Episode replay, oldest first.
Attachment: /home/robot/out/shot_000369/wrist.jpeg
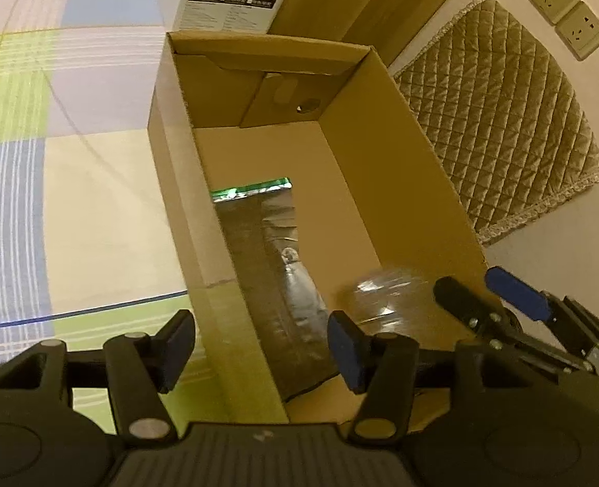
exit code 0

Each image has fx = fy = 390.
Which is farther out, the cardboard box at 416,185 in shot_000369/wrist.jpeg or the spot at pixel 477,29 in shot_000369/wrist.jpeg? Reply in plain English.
The spot at pixel 477,29 in shot_000369/wrist.jpeg is further away.
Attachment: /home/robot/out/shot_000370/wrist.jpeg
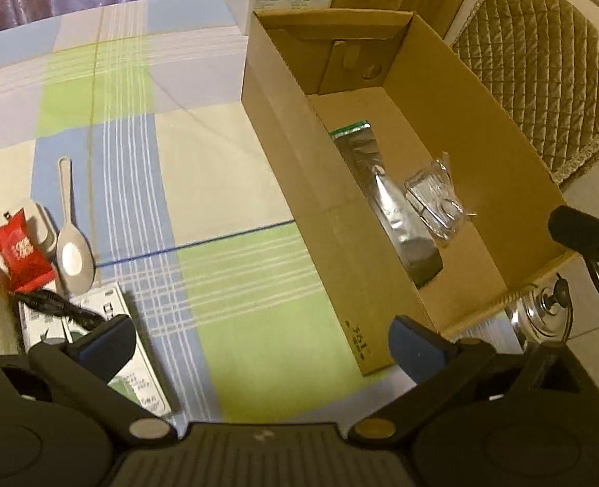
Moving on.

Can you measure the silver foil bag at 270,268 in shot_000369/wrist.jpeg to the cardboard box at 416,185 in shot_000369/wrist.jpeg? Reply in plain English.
I'd say 16.1 cm.
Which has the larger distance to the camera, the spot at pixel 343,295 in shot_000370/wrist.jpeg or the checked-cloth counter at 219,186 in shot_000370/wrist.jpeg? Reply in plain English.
Farther: the checked-cloth counter at 219,186 in shot_000370/wrist.jpeg
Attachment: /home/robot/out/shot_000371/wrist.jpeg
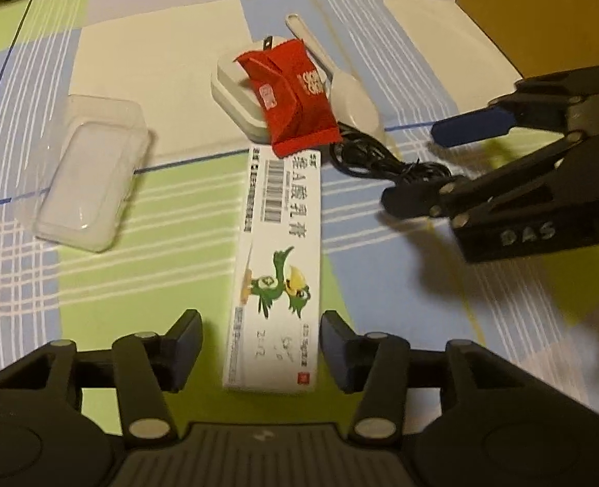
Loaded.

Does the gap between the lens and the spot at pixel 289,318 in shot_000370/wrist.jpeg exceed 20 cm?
yes
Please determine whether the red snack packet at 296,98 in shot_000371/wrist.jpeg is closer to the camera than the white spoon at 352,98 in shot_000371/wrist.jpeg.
yes
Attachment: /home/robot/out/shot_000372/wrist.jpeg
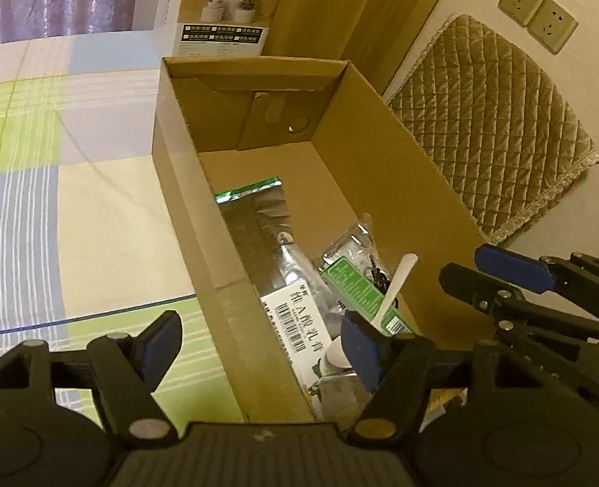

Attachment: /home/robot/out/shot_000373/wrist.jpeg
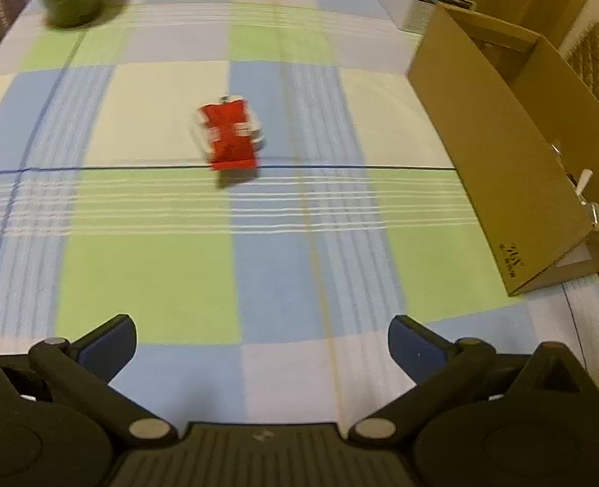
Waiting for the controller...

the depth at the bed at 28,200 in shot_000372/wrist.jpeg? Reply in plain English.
Somewhere near 30.9 cm.
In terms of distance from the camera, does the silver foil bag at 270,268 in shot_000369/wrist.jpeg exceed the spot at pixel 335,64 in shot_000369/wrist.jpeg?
no
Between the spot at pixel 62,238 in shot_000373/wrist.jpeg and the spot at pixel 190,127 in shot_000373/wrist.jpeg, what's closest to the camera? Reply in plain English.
The spot at pixel 62,238 in shot_000373/wrist.jpeg is in front.
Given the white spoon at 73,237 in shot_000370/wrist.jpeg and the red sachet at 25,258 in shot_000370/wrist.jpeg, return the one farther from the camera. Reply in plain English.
Probably the white spoon.
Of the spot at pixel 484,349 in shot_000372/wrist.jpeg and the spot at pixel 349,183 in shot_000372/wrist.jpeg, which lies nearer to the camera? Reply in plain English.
The spot at pixel 484,349 in shot_000372/wrist.jpeg is closer to the camera.
